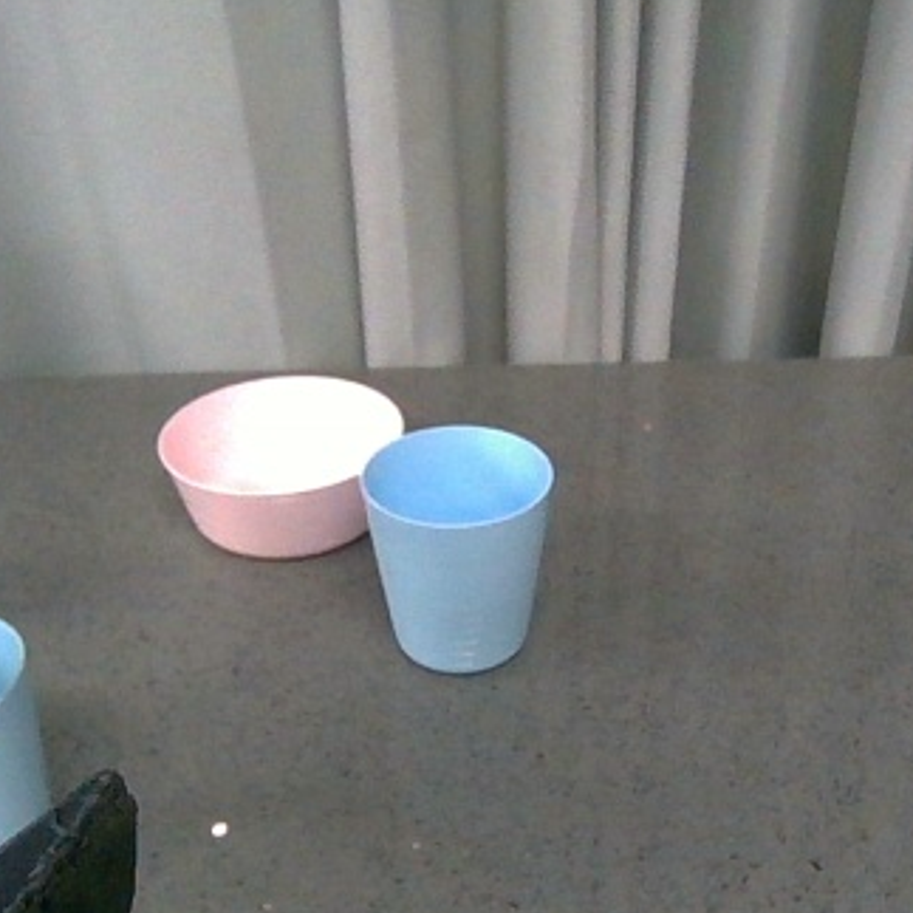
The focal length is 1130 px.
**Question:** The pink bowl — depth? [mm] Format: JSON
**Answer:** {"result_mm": 607}

